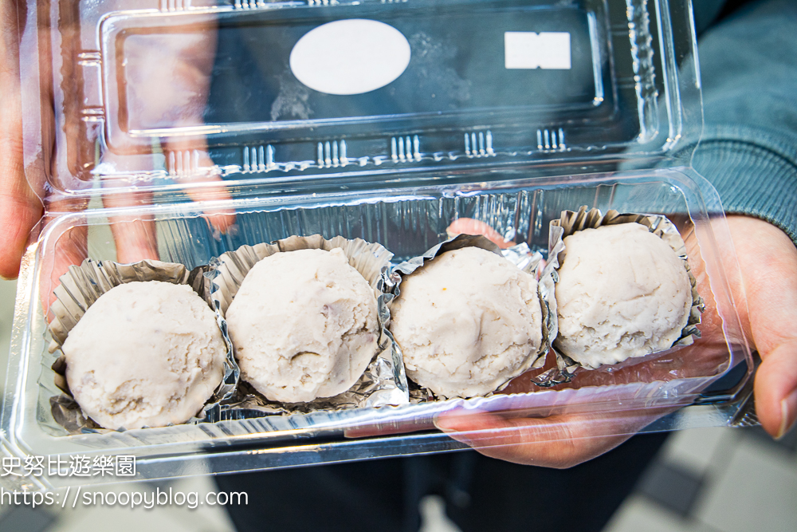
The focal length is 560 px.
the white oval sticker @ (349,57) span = 4.5 cm
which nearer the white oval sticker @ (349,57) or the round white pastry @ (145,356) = The round white pastry
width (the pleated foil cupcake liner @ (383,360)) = 6.5 cm
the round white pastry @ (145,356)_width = 4.5 cm
